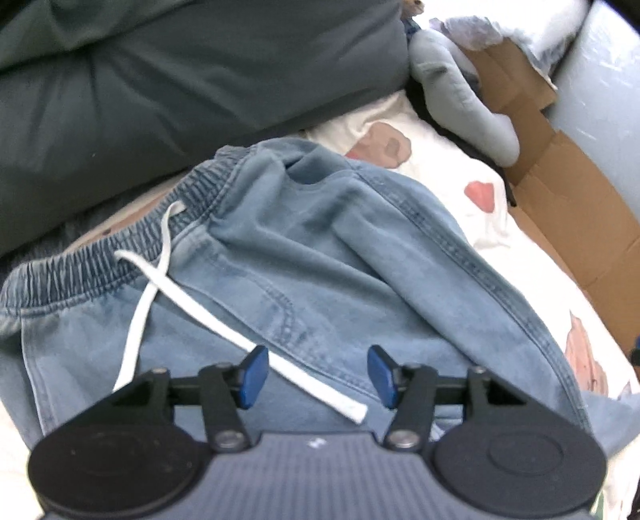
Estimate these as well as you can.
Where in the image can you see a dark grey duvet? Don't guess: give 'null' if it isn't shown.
(x=180, y=80)

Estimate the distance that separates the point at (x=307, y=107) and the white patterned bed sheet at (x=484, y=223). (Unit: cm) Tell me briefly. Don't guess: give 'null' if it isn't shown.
approx 26.3 centimetres

